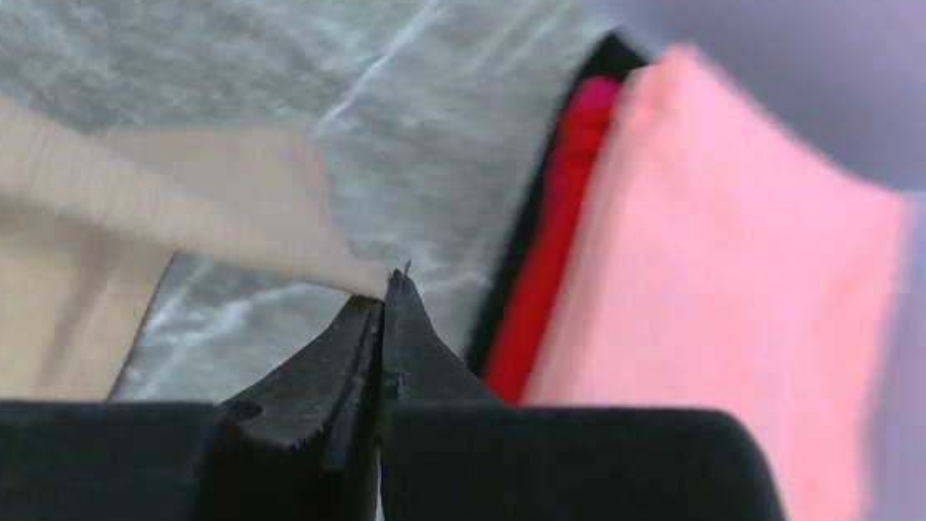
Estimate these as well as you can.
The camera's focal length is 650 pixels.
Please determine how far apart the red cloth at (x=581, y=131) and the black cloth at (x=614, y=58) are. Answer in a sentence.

The direct distance between the red cloth at (x=581, y=131) and the black cloth at (x=614, y=58) works out to 70 mm.

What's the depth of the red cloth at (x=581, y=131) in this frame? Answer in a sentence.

The distance between the lens and the red cloth at (x=581, y=131) is 376 mm.

